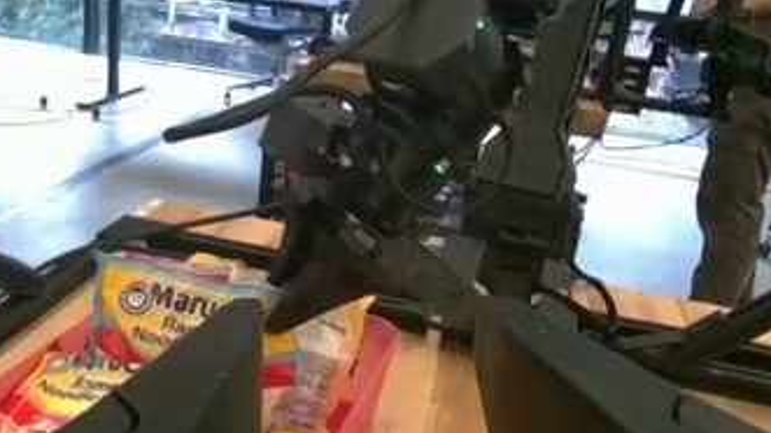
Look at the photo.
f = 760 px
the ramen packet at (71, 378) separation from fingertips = 32.7 cm
